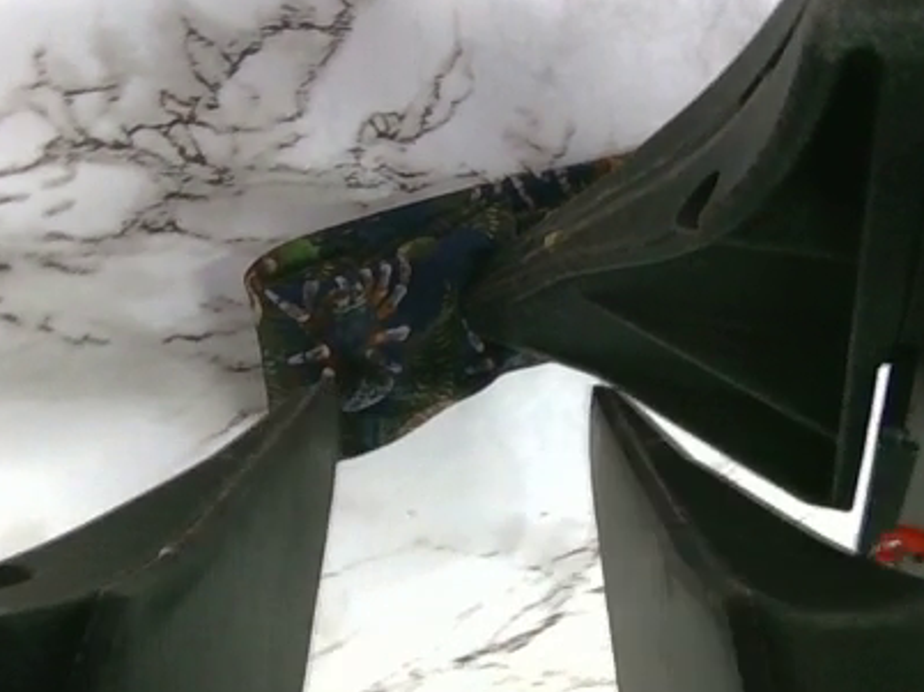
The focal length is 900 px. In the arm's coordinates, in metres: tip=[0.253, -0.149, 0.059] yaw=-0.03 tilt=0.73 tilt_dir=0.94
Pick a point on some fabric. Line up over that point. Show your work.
Fabric: pixel (355, 297)
Spot straight below the gripper: (390, 351)
Offset right in the picture ≈ -0.006 m
Offset up in the picture ≈ 0.011 m
Picture right, in the arm's axes = (cos(yaw), sin(yaw)) = (cos(-0.03), sin(-0.03)) = (1.000, -0.030)
Picture up, in the arm's axes = (-sin(yaw), cos(yaw)) = (0.030, 1.000)
Move = offset right · picture right + offset up · picture up = -0.006 · (1.000, -0.030) + 0.011 · (0.030, 1.000) = (-0.006, 0.011) m
Target = tip + move = (0.253, -0.149) + (-0.006, 0.011) = (0.247, -0.138) m
Distance to move = √((-0.006)² + 0.011²) = 0.013 m
Lined up to begin with (within 0.02 m)? 0.013 < 0.02, so yes
